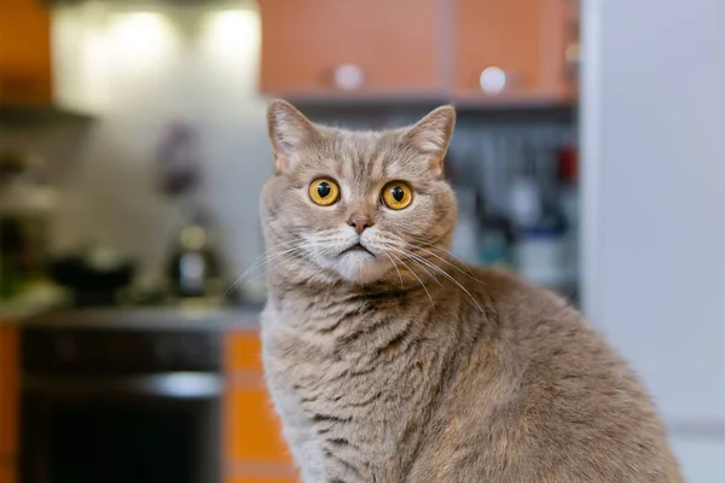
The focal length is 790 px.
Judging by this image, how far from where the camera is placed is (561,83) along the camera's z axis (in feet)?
7.47

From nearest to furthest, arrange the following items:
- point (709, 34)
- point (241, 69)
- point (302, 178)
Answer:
point (302, 178), point (709, 34), point (241, 69)

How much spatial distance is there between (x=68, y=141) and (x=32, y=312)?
0.72 metres

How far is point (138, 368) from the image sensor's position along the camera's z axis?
7.21ft

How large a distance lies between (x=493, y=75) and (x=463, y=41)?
0.13 meters

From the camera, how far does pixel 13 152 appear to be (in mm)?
2752

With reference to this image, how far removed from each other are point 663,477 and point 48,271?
2353mm

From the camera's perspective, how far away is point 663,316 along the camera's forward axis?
4.84 feet

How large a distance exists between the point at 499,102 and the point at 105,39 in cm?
138

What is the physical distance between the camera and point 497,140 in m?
2.63

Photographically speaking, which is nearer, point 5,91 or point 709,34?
point 709,34

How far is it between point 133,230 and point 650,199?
1850 mm

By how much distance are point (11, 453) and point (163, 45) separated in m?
1.40

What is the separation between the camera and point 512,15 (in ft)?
7.45

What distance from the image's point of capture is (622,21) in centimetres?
152

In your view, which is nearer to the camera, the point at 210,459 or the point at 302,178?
the point at 302,178

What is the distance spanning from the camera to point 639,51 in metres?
1.51

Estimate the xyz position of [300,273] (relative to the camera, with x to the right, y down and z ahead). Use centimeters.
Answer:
(-7, 4, 95)

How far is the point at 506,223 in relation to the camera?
8.26 feet

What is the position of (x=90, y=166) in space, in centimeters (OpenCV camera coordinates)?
(-95, -26, 276)

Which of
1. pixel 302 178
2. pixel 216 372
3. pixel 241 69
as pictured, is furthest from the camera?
pixel 241 69

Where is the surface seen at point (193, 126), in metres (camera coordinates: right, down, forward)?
(-0.59, -0.40, 2.74)

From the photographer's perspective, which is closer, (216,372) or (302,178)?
(302,178)
